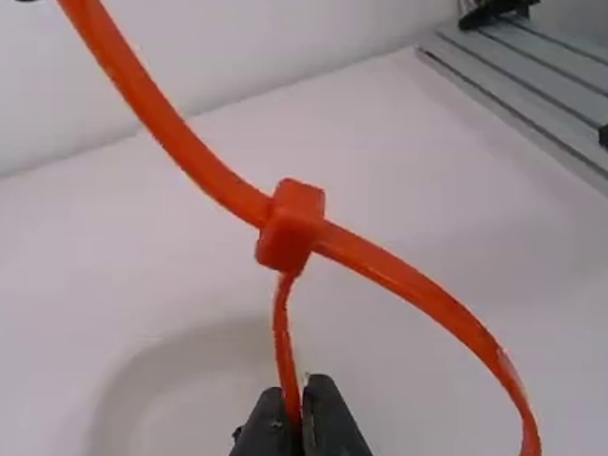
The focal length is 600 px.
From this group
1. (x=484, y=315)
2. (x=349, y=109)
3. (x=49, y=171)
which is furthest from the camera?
(x=49, y=171)

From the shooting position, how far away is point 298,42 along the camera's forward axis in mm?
847

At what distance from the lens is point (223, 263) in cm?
53.4

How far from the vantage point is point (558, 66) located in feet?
1.995

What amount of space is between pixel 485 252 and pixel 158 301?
270 millimetres

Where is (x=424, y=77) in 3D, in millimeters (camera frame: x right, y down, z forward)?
(156, -195, 767)

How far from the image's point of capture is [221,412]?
38.8 centimetres

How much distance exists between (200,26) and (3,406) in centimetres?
55.3

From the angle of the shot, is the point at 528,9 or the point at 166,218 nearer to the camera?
the point at 166,218

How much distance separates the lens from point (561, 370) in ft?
1.156

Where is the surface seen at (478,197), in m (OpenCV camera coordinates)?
(0.150, -0.027, 0.516)

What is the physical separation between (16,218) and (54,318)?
0.261 meters

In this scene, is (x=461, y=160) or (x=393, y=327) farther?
(x=461, y=160)

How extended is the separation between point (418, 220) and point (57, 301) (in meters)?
0.335

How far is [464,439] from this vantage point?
33.3 centimetres

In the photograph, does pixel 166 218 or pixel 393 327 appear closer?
pixel 393 327

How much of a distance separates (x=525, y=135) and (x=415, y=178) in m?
0.118

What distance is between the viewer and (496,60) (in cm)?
66.5

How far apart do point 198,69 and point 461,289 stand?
0.561 m

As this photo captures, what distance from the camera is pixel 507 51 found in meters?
0.681

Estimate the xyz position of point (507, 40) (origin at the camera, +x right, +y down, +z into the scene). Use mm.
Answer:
(242, -223, 703)

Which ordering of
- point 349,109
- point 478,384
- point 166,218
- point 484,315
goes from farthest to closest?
point 349,109 → point 166,218 → point 484,315 → point 478,384

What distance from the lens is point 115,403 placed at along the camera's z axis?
38.6cm
